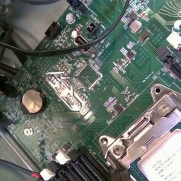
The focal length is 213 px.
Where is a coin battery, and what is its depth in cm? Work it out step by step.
Pixel: (33, 101)
Endpoints: (25, 91), (40, 110)
Size in pixels = √((40 − 25)² + (110 − 91)²) = 24 px
Real size ≈ 2.1 cm
Distance = focal length × real size / size in pixels = 213 × 2.1 / 24 = 18.6 cm
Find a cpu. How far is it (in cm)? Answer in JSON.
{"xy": [180, 163], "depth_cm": 14.8}
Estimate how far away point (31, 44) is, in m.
0.194
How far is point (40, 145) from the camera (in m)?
0.187
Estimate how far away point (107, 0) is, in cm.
15.8
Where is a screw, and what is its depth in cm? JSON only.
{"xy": [117, 149], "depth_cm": 16.2}
